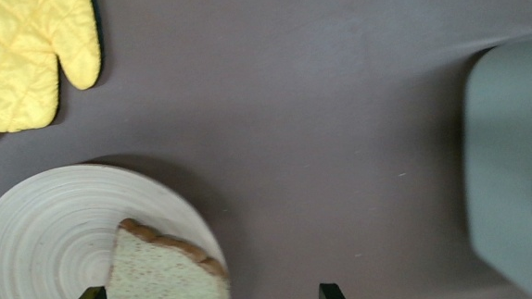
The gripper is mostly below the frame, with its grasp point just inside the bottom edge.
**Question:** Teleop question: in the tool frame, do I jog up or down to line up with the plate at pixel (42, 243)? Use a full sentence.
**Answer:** In the end effector's frame, pointing straight at the plate at pixel (42, 243) requires the gripper to move down.

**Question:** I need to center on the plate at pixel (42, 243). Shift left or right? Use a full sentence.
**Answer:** Compared with the jaws, the plate at pixel (42, 243) is off to the left.

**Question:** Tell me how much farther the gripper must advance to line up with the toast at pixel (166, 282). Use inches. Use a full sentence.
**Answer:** The axial distance from the jaws to the toast at pixel (166, 282) is 9.0 in.

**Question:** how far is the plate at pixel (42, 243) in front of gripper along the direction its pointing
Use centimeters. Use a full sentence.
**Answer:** Along where the gripper points, the separation between its tips and the plate at pixel (42, 243) is 25.5 cm.

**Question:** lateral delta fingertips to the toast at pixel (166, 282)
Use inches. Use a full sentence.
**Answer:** The left/right gap between the gripper fingers and the toast at pixel (166, 282) measures 2.6 in to the left.

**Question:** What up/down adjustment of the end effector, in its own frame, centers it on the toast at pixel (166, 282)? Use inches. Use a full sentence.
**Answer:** The up/down offset of the toast at pixel (166, 282) from the tool axis, in the gripper frame, is 4.1 in down.

